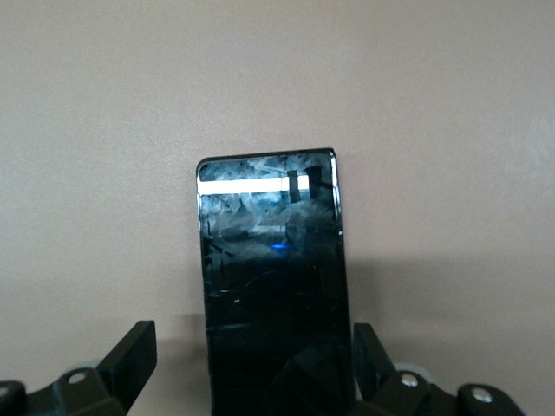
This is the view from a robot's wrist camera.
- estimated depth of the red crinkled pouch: Red crinkled pouch not visible
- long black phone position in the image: (272, 286)
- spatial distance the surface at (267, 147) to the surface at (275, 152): 1cm
